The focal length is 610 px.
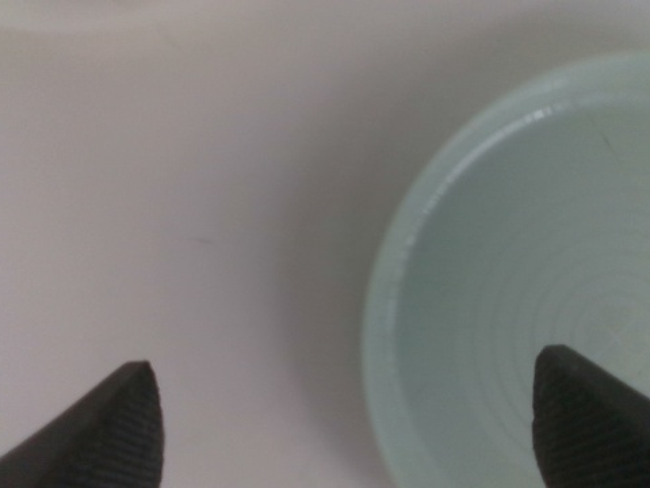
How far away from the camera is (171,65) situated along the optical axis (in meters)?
0.191

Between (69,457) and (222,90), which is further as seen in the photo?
(222,90)

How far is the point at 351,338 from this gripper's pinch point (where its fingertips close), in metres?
0.080

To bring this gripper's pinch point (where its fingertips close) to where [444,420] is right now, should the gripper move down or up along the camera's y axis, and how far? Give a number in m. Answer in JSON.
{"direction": "down", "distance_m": 0.024}

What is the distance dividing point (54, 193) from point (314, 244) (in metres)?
0.081

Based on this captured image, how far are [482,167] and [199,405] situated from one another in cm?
11.7

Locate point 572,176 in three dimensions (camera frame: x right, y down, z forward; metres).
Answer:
(0.078, -0.021, 0.192)

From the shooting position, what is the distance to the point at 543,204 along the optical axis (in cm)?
19.2

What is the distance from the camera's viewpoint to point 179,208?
7.61 inches

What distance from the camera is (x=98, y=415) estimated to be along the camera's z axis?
94mm

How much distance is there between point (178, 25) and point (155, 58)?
1.3 cm

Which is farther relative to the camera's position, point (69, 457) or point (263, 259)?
point (263, 259)

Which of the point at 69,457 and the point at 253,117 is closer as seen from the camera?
the point at 69,457

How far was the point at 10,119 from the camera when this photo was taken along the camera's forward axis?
0.185 m

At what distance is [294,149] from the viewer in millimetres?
196

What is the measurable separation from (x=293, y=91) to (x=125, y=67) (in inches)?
2.03

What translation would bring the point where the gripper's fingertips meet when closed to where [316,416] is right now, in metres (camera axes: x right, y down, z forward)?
(-0.008, 0.025, 0.081)

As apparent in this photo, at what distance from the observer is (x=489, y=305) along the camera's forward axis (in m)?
0.193

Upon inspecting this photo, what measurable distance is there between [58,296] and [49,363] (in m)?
0.021

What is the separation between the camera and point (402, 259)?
18.9 cm

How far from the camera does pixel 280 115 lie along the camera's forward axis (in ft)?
0.640

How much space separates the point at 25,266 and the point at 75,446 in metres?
0.119

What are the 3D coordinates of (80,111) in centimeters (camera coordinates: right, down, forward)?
(-7.4, -4.0, 18.8)

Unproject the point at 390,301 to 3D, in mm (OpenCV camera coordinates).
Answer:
(21, 18, 192)

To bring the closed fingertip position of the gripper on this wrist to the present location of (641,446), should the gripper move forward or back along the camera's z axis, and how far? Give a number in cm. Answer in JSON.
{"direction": "back", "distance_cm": 3.7}
